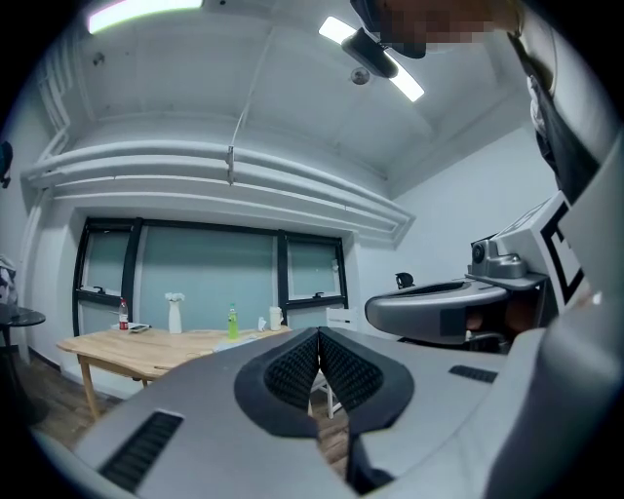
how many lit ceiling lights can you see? two
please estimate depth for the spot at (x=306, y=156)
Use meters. 1.84m
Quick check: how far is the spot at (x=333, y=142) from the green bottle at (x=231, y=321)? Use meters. 2.67m
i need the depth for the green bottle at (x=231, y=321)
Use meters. 0.84m
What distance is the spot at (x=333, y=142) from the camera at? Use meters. 2.04m
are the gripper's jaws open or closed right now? closed, or very nearly, with the tips together
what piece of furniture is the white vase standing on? the white vase is on the wooden table.
